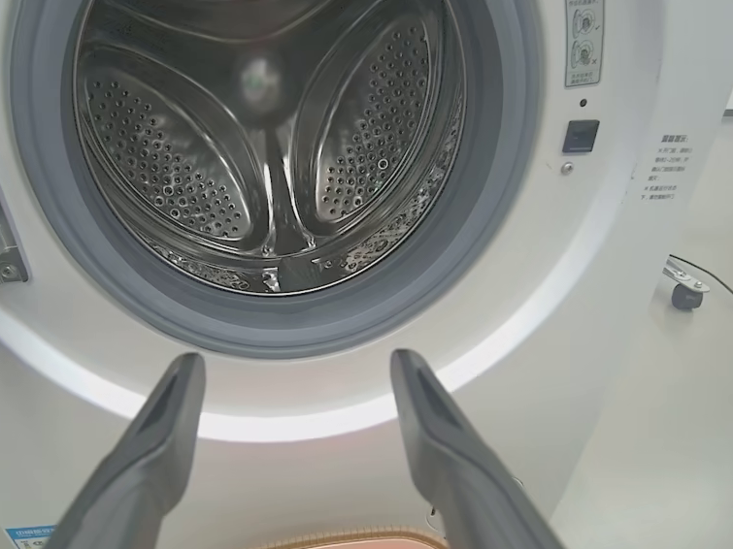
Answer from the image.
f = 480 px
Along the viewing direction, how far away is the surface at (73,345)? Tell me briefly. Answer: The camera is 31 cm from the surface at (73,345).
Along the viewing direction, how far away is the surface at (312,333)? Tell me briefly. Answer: The camera is 36 cm from the surface at (312,333).
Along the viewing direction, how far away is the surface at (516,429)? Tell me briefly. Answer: The camera is 44 cm from the surface at (516,429).
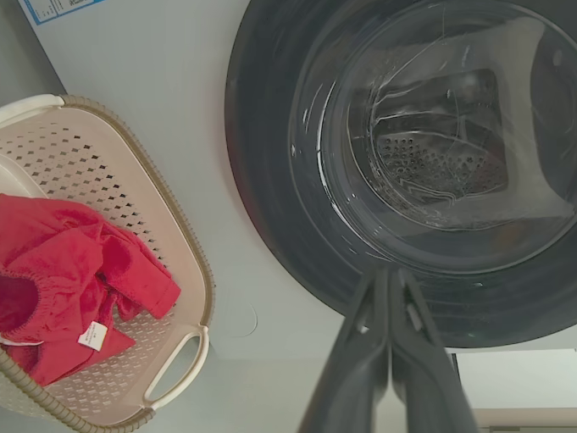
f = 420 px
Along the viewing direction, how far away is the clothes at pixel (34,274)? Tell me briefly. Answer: The camera is 37 cm from the clothes at pixel (34,274).
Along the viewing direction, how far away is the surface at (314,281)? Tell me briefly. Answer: The camera is 47 cm from the surface at (314,281).
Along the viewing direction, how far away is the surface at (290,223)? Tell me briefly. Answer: The camera is 45 cm from the surface at (290,223).
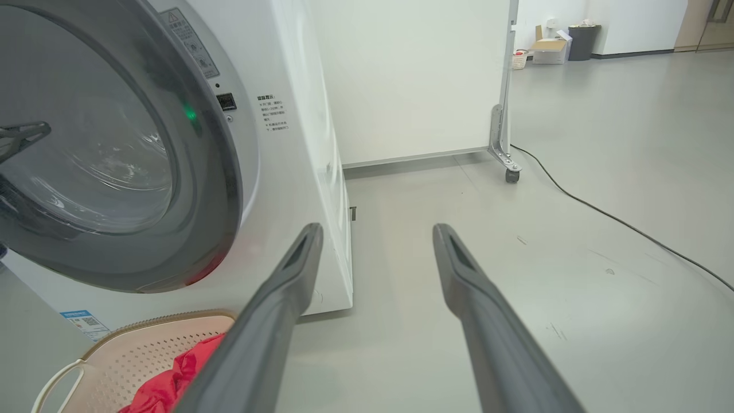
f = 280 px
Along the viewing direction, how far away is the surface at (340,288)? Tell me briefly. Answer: The camera is 52 cm from the surface at (340,288).
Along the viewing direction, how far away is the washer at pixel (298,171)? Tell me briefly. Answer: The camera is 38 cm from the washer at pixel (298,171).
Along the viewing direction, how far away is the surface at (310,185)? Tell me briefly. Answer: The camera is 40 cm from the surface at (310,185).
